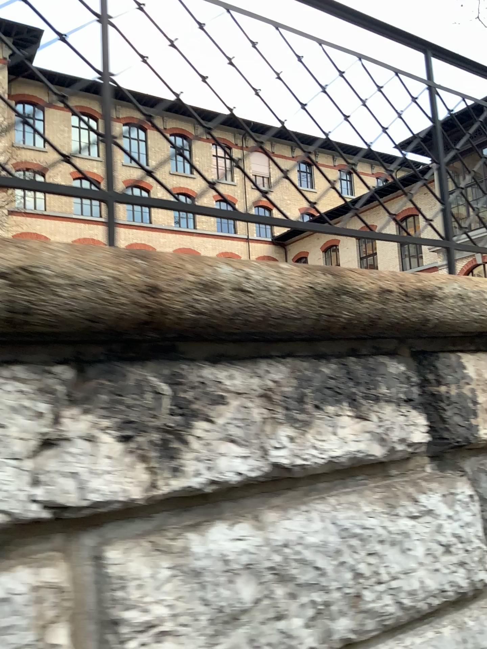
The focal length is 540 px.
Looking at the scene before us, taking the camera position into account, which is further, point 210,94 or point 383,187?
point 383,187

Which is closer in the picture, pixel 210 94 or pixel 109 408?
pixel 109 408

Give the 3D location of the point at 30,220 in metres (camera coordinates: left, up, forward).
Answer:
(0.48, 0.22, 1.23)

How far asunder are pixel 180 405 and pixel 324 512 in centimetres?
53

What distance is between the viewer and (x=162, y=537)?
4.07ft

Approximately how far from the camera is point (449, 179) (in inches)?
83.2

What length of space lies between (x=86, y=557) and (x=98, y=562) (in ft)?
0.10

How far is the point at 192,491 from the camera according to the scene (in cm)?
134

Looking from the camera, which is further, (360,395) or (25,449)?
(360,395)

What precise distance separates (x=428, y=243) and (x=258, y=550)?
1.27 meters

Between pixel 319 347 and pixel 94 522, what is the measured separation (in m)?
0.79

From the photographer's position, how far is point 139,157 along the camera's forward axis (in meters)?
1.43

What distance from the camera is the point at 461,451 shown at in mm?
1839

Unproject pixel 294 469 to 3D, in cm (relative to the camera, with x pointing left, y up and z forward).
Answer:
(-14, -41, 145)

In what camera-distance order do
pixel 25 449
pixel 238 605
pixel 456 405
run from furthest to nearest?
pixel 456 405 > pixel 238 605 > pixel 25 449

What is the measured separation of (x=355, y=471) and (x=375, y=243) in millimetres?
753

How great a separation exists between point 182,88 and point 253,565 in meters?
1.29

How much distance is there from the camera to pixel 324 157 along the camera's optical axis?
71.1 inches

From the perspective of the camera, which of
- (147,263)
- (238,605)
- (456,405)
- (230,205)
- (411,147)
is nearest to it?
(147,263)

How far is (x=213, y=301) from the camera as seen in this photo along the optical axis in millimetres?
1262

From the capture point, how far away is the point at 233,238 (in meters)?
1.51

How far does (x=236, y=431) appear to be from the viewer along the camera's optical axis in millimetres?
1345

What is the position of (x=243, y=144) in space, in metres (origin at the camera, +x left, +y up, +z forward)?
(0.00, 0.52, 1.63)
